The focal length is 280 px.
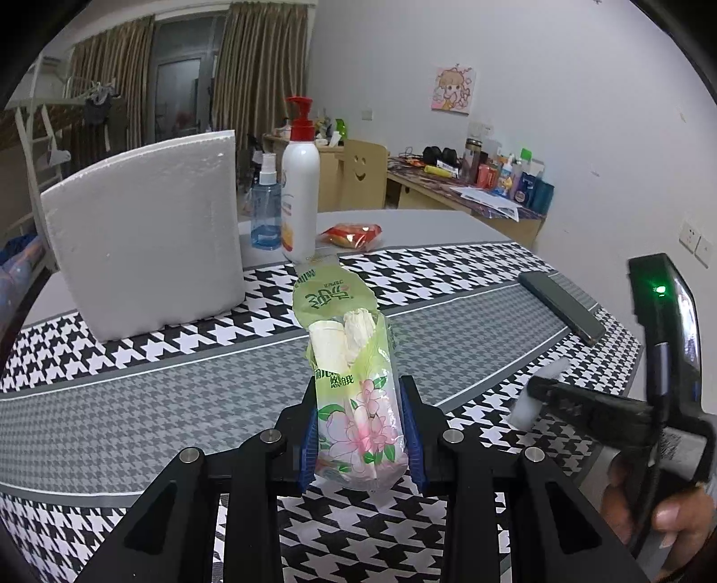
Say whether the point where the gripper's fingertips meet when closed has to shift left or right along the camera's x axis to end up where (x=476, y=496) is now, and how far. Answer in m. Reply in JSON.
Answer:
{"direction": "right", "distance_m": 0.029}

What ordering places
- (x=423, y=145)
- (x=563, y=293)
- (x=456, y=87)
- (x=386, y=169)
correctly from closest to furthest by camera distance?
(x=563, y=293) < (x=386, y=169) < (x=456, y=87) < (x=423, y=145)

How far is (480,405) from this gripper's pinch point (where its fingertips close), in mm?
125

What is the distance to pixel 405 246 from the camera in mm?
410

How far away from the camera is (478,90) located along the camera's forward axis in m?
0.996

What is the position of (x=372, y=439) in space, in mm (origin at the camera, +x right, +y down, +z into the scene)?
(4, 47, 95)

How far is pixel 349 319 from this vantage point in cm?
11.7

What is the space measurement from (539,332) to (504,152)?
3.915 feet

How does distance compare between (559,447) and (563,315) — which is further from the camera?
(563,315)

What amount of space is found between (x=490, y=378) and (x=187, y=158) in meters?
0.298

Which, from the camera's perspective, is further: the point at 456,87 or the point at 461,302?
the point at 456,87

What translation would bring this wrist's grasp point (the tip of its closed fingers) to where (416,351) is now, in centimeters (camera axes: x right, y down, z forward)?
(5.0, 0.0, 10.9)

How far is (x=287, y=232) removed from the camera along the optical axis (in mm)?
311

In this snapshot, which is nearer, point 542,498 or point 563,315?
point 542,498

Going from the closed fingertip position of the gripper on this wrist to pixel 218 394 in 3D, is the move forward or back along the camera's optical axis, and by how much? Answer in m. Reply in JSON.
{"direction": "forward", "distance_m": 0.047}

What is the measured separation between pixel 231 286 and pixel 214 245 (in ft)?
0.150

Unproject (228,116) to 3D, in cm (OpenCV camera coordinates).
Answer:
(-162.2, -240.1, 247.6)

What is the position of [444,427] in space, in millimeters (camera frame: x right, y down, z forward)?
(28, 38, 84)

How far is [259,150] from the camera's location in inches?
99.50

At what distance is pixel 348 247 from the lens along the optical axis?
1.241 ft

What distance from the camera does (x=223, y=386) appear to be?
7.26 inches

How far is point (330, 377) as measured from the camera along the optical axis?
104mm

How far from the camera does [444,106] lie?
4.007ft

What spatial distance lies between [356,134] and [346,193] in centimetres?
127.0

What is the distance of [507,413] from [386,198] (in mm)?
1087

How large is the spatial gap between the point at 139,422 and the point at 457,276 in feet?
1.280

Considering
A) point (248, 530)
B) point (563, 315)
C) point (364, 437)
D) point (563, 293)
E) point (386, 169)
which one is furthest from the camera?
point (386, 169)
